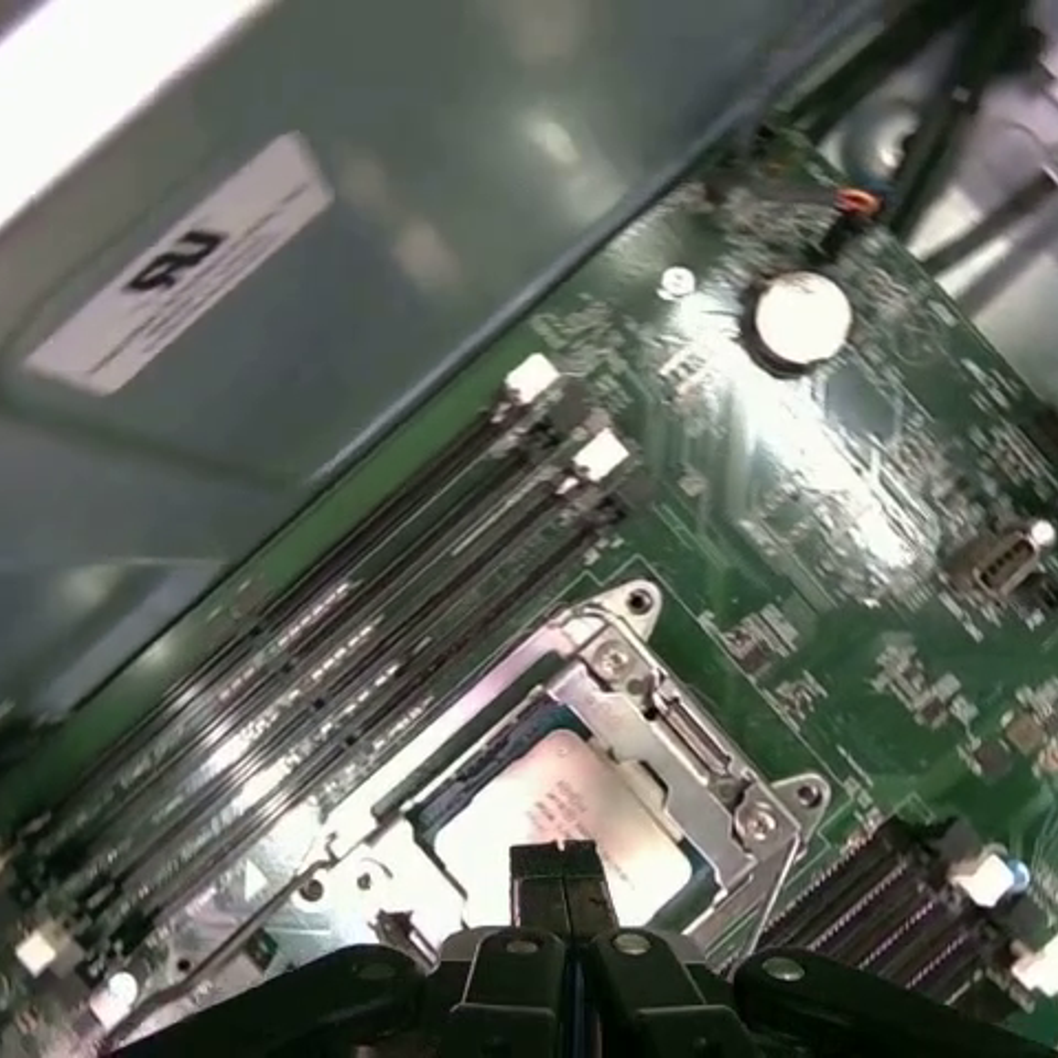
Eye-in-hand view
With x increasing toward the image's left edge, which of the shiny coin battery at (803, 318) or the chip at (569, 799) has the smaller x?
The shiny coin battery.
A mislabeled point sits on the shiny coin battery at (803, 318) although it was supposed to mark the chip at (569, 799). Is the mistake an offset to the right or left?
Right.
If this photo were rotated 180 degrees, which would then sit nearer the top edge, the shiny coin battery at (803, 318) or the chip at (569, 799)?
The chip.
